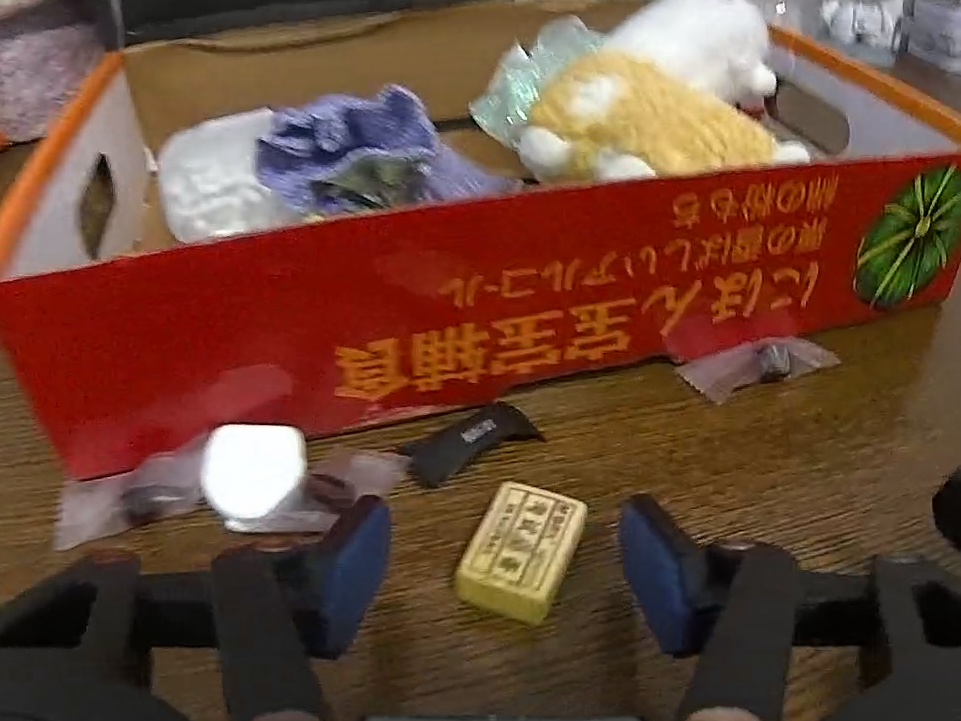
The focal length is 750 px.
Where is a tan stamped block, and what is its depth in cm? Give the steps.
Location: (522, 551)
Opposite edges: (474, 533), (568, 570)
Span in pixels = √((568 - 474)² + (570 - 533)²) = 101 px
Real span ≈ 2.4 cm
Distance = focal length · real span / span in pixels = 750 · 2.4 / 101 = 17.8 cm
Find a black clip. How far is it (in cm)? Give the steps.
Location: (477, 444)
Opposite edges: (407, 472), (526, 416)
Span in pixels = √((526 - 407)² + (472 - 416)²) = 132 px
Real span ≈ 3.8 cm
Distance = focal length · real span / span in pixels = 750 · 3.8 / 132 = 21.6 cm
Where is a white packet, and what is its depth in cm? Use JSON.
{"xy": [212, 179], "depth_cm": 23.7}
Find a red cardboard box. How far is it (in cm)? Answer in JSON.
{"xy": [412, 309], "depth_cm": 18.9}
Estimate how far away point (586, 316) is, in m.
0.209
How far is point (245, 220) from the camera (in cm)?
23.3
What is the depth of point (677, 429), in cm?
21.4
